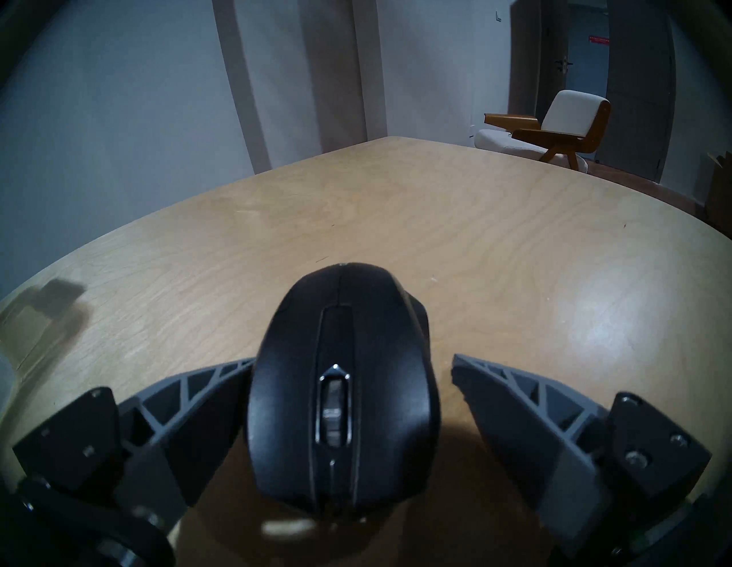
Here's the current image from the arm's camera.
1. Tell me the distance from the camera to the spot at pixel [301, 543]. Use cm. Answer in JSON.
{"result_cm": 7.1}
2. Depth of the spot at pixel [344, 154] from the viewer? Use cm. Answer in JSON.
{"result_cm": 41.2}
3. Give me the depth of the spot at pixel [554, 34]. Use cm. Answer in JSON.
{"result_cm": 223.8}
4. So how far is the spot at pixel [277, 463] from the spot at pixel [344, 154]? Use cm. Answer in JSON.
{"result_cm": 41.9}
5. Which one is more in the foreground, the spot at pixel [330, 552] or the spot at pixel [533, 83]? Answer in JSON.
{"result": "spot at pixel [330, 552]"}
6. Which of the spot at pixel [531, 223] or the spot at pixel [277, 463] is the shorter distance from the camera? Answer in JSON.
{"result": "spot at pixel [277, 463]"}
7. How far are the spot at pixel [531, 223] and the spot at pixel [533, 83] from each other? Use cm. Answer in JSON.
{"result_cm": 405.0}
